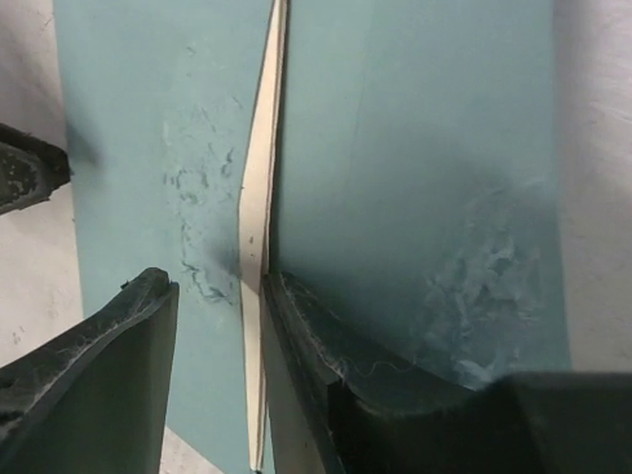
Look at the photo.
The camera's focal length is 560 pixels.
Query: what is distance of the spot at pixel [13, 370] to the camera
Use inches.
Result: 3.0 in
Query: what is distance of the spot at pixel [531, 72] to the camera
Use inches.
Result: 3.9 in
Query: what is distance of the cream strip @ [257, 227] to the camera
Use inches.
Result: 5.8 in
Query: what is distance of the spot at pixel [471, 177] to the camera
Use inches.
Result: 4.4 in
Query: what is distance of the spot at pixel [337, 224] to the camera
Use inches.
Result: 5.2 in
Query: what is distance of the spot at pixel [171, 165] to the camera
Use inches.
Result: 6.3 in
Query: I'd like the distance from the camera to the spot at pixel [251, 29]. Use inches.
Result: 5.0 in
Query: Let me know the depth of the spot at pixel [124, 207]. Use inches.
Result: 7.2 in
